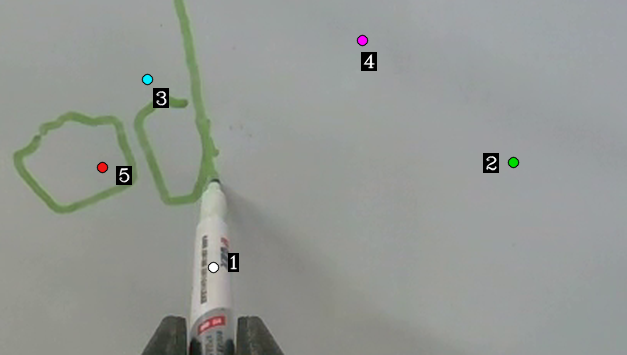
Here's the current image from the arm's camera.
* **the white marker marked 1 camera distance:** 0.169 m
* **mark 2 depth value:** 0.227 m
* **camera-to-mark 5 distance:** 0.216 m
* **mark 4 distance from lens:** 0.208 m
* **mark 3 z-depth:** 0.207 m
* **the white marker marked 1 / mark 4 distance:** 0.083 m
